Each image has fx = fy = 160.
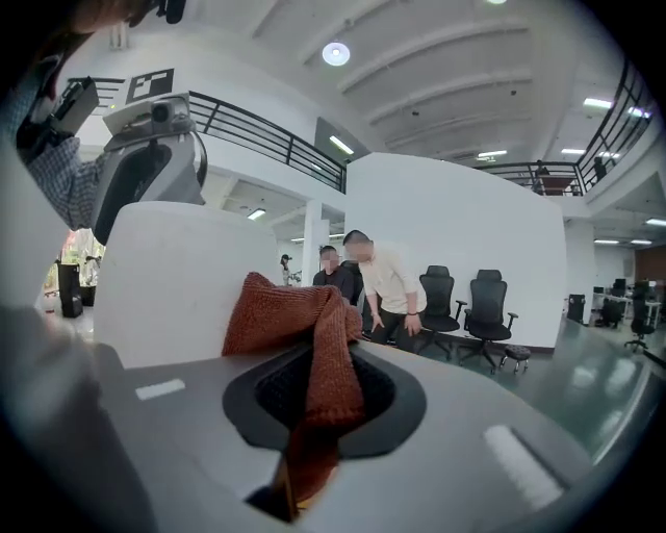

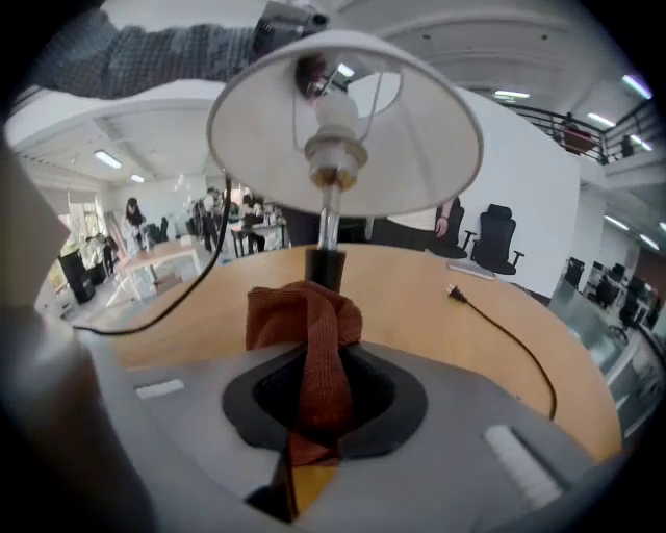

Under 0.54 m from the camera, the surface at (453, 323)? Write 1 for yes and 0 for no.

1

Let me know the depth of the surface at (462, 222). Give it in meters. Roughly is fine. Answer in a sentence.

From the lens, the surface at (462, 222) is about 1.8 m away.

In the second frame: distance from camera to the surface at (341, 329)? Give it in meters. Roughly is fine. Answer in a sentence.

The distance from the camera to the surface at (341, 329) comes out to 0.1 m.

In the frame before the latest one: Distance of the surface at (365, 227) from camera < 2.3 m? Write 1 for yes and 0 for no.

0

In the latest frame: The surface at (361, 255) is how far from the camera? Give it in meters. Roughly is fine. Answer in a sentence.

The z-distance from the camera to the surface at (361, 255) is 0.5 m.

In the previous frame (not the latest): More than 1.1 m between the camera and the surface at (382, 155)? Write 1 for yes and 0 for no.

1

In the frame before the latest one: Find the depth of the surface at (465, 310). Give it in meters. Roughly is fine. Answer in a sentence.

Seen from the camera, the surface at (465, 310) lies at a depth of 1.4 m.

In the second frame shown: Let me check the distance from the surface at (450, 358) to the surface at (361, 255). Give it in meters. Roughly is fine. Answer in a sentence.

In the real scene, the surface at (450, 358) and the surface at (361, 255) are separated by 0.4 m, point to point.

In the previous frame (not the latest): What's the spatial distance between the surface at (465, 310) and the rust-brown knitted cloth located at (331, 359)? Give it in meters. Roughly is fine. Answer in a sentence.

The surface at (465, 310) and the rust-brown knitted cloth located at (331, 359) sit about 2.1 m from each other.

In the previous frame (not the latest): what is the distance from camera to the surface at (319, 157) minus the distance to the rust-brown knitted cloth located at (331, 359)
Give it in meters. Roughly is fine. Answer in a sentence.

From the viewpoint, the surface at (319, 157) is farther than the rust-brown knitted cloth located at (331, 359) by approximately 3.0 m.

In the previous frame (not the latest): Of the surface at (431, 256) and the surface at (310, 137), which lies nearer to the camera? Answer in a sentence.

In the depth comparison of the surface at (431, 256) and the surface at (310, 137), the closer one is the surface at (431, 256).

